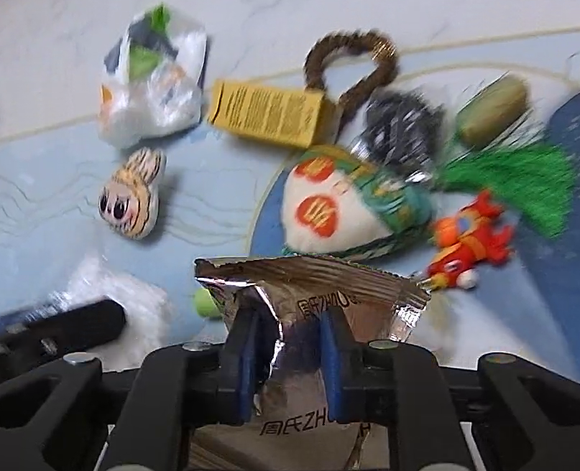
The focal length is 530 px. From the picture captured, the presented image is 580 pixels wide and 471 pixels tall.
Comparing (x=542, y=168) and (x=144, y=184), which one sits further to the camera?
(x=144, y=184)

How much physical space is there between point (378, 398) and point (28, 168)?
40.9cm

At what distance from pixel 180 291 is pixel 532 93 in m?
0.239

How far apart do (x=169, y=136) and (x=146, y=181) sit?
0.064 m

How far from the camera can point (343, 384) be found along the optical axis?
96 mm

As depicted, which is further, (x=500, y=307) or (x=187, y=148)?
(x=187, y=148)

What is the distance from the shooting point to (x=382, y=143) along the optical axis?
280mm

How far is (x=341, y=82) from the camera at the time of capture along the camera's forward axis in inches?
13.45

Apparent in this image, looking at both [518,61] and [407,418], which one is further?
[518,61]

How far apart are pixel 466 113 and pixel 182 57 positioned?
22.4cm

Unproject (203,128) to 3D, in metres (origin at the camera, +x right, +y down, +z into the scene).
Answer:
(-0.060, -0.074, 0.365)

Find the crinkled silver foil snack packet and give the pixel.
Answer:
[293,324]

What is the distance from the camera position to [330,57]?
1.169 ft

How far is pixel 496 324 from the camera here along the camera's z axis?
0.239m

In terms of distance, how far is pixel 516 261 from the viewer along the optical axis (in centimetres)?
25.0

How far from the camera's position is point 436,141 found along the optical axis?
0.914ft

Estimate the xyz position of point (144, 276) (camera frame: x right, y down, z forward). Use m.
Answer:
(-0.089, 0.026, 0.321)

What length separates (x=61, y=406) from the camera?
7.3 cm
